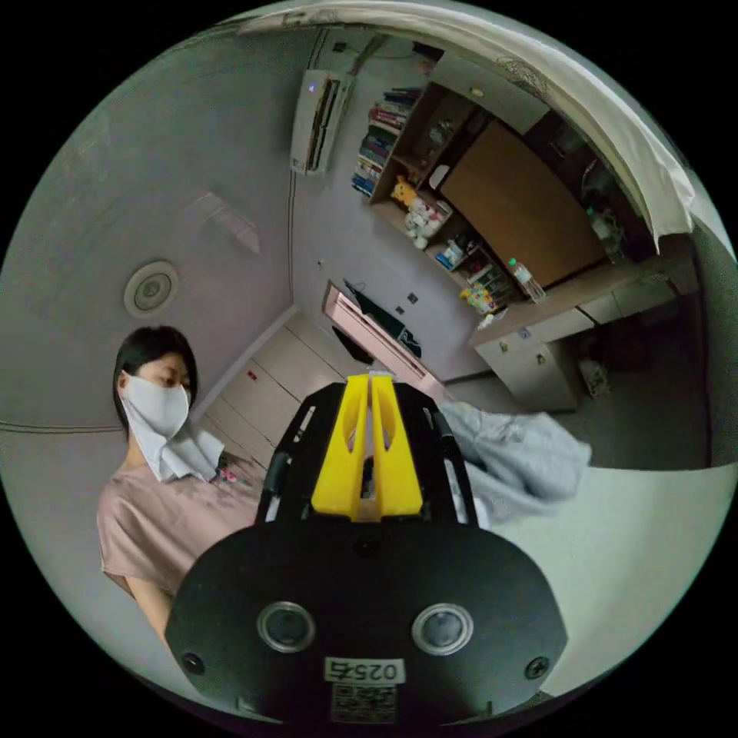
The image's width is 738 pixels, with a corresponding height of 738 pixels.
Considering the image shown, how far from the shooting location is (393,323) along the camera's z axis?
2.111 meters

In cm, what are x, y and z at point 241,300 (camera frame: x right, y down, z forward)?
(-142.7, -86.4, 209.5)

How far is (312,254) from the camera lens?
2.018 metres

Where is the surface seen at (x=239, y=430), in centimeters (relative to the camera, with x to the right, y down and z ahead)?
(-195.2, 77.6, 289.2)

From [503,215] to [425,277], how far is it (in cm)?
86.7

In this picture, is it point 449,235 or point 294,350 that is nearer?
point 449,235

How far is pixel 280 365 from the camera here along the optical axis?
10.526ft

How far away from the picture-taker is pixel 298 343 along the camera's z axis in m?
3.314

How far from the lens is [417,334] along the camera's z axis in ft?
6.830

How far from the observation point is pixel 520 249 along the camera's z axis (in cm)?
68.6

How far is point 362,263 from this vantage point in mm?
1761

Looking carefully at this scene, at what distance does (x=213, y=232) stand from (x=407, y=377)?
9.236 ft

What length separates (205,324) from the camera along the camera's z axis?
1.807 meters

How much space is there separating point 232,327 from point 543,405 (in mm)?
3065

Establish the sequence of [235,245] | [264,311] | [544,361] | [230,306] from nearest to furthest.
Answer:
[544,361], [235,245], [230,306], [264,311]

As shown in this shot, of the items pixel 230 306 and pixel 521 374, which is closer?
pixel 521 374

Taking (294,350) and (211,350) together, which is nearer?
(211,350)

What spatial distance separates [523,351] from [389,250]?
1.190 metres

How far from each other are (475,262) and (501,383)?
103.2 centimetres

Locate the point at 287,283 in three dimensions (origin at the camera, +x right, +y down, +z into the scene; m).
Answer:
(-1.105, -1.291, 2.676)

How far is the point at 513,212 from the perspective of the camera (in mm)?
598

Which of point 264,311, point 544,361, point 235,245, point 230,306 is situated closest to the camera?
point 544,361

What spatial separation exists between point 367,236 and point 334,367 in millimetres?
2184
